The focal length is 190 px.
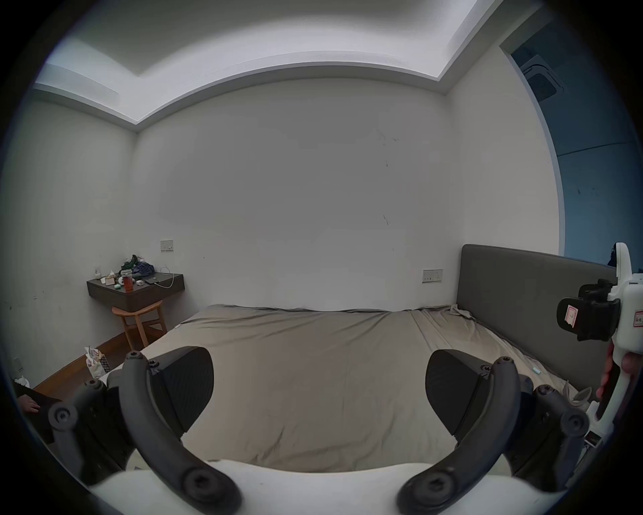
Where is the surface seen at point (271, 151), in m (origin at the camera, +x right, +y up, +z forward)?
(-0.355, 0.759, 1.189)

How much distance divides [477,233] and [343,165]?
42.64 inches

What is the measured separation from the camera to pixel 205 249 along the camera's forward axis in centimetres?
130.0

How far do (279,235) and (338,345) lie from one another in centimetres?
79.5

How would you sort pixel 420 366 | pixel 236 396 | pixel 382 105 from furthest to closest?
pixel 382 105 → pixel 420 366 → pixel 236 396

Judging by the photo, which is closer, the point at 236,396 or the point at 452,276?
the point at 236,396

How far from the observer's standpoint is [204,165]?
3.972 ft

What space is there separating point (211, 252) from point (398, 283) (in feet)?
4.61

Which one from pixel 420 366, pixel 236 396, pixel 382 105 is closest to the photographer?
pixel 236 396

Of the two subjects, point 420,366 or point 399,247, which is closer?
point 420,366

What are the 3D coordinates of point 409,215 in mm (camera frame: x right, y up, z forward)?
(609, 301, 1218)

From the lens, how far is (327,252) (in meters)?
1.27

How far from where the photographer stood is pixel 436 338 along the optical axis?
0.86 meters

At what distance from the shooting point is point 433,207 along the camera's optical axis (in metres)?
1.20

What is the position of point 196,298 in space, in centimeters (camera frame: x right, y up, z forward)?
(-106.0, -34.0, 136.1)

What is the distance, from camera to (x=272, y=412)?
460 mm

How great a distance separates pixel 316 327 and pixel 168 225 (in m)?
1.48

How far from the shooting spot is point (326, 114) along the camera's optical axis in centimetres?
113.7

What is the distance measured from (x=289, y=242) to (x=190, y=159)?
1.15 m

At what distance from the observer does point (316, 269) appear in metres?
1.29

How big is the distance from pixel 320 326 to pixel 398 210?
0.92 m

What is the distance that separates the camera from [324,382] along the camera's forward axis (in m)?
0.62
